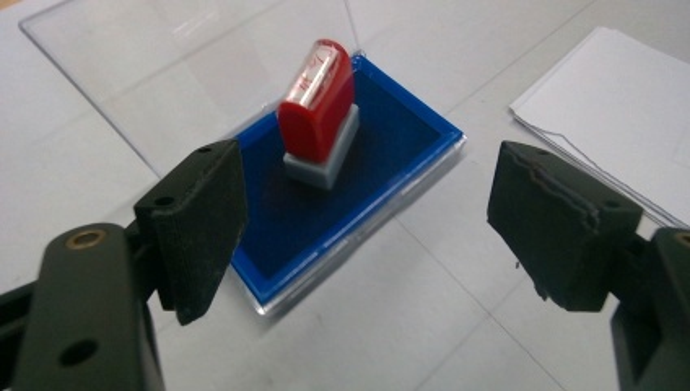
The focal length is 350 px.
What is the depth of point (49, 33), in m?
0.132
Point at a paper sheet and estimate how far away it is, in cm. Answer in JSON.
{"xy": [604, 106], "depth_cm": 20.5}
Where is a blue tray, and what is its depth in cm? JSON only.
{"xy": [310, 224], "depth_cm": 16.9}
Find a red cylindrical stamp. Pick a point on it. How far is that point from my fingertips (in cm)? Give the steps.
Where the fingertips would meet: at (360, 180), depth ≈ 10.8 cm
Red cylindrical stamp: at (314, 106), depth ≈ 14.4 cm
Ahead = object depth - fingertip depth = 14.4 - 10.8 = 3.6 cm
Right of the fingertips ≈ -1.7 cm
Down from the fingertips ≈ -3.2 cm
Total distance = √(ahead² + right² + down²) = √(3.6² + (-1.7)² + (-3.2)²) = 5.1 cm
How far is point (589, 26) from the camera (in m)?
0.240
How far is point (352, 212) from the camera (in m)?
0.170
